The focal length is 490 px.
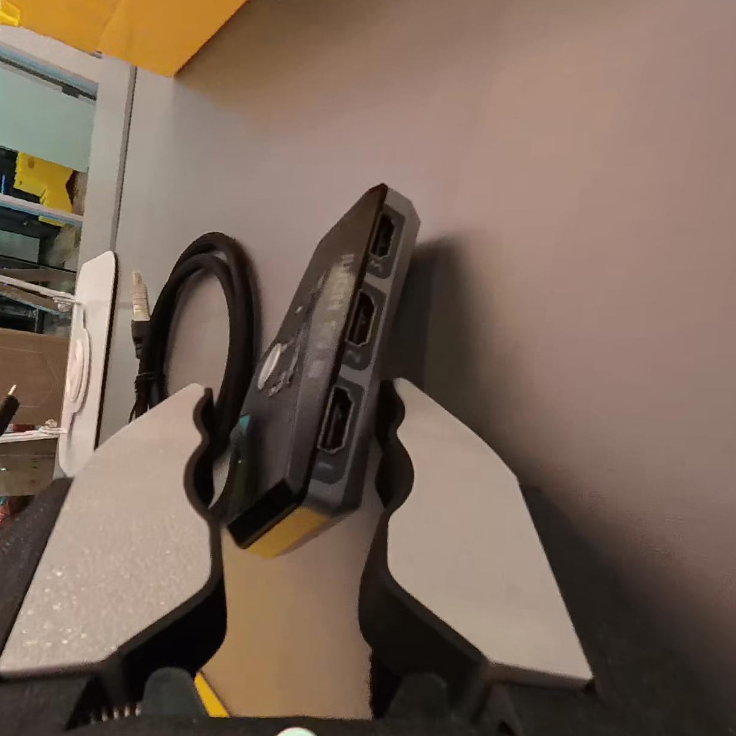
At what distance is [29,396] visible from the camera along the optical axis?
2574 mm

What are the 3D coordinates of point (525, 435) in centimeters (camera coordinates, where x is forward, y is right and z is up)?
(11.6, 3.5, -1.7)

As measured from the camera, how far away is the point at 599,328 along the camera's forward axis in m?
0.11

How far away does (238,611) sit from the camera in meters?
0.19

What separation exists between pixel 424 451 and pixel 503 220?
0.209 ft

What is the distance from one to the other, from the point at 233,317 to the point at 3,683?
0.18 metres

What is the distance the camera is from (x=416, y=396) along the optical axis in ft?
0.40

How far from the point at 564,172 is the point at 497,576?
0.09 metres

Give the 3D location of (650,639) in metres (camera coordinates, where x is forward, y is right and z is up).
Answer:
(0.068, 0.037, -0.037)

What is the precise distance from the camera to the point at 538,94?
12.9 centimetres

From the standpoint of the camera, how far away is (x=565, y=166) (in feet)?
0.40

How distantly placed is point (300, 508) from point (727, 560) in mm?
73

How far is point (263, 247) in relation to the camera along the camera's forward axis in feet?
0.72

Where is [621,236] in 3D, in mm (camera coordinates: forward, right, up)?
(109, 50, 25)

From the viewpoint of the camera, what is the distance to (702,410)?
94 millimetres

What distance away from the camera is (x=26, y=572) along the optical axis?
63 mm
